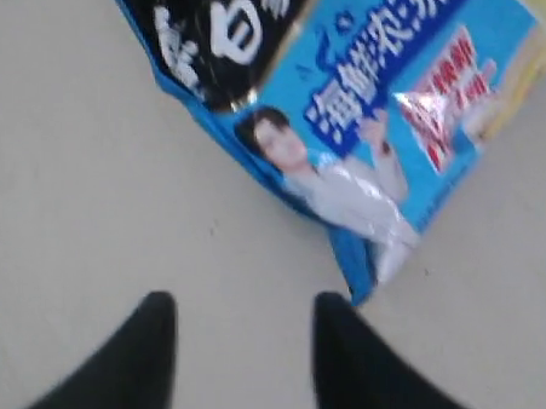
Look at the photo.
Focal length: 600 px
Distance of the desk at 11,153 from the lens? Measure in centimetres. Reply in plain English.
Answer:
The desk at 11,153 sits about 25.5cm away.
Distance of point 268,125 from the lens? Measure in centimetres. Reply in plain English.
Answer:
Point 268,125 sits about 19.0cm away.
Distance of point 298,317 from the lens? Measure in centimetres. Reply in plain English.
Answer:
Point 298,317 sits about 25.3cm away.
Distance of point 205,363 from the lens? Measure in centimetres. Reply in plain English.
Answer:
Point 205,363 sits about 25.1cm away.
